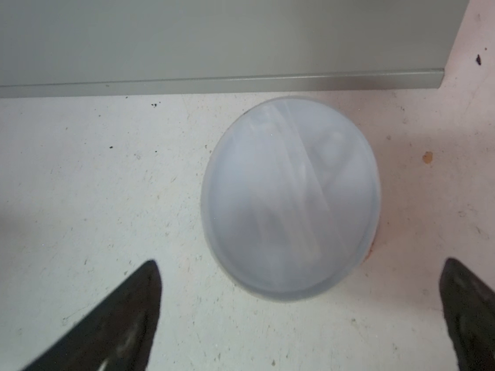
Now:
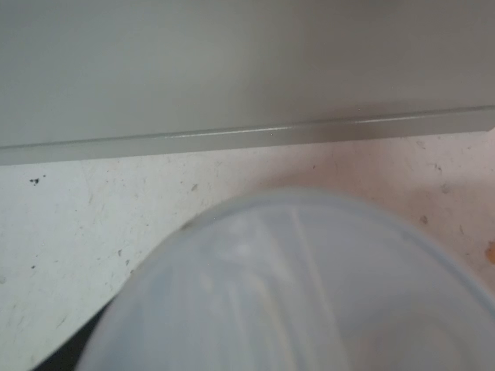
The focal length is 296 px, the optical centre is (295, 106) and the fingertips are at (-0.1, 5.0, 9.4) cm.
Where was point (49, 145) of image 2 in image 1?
[169, 80]
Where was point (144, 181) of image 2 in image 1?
[220, 108]
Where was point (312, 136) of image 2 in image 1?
[324, 85]
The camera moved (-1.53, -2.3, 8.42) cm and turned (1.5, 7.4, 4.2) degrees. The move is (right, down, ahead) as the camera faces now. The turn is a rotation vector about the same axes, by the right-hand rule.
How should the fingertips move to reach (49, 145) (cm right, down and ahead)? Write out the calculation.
Match in image 1: (169, 80)
Lens distortion: small
Corrected for the turn = (169, 80) rotated by (-1.5, -7.4, -4.2) degrees = (120, 98)
Parallax in x = 120 - 49 = 71 px
Pixels from centre = 120 - 295 = -175 px
Depth = (focal length × move right - pixels from centre × move ahead) / parallax = (296 × (-1.53) - (-175) × 8.42) / 71 = (-452.88 - (-1473.5)) / 71 = 1020.62 / 71 = 14.4 cm
Right of the camera ≈ -12.0 cm
Down from the camera ≈ 1.7 cm
From the fingertips = (right, down, depth) - fingertips = (-12.0, 1.7, 14.4) - (-0.1, 5.0, 9.4) = (-11.9, -3.3, 5.0) cm
Between the fingers? no
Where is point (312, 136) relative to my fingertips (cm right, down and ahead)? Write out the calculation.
Match in image 1: (324, 85)
Lens distortion: small, but non-square pixels can throw off triangulation
Estimated depth ≈ 13.7 cm
Right of the camera = (x - centre x) × depth / focal length = (312 - 295) × 13.7 / 296 = 0.8 cm
Down from the camera = (y - centre y) × depth / focal length = (136 - 106) × 13.7 / 296 = 1.4 cm
From the fingertips = (right, down, depth) - fingertips = (0.8, 1.4, 13.7) - (-0.1, 5.0, 9.4) = (0.9, -3.6, 4.3) cm
Between the fingers? no
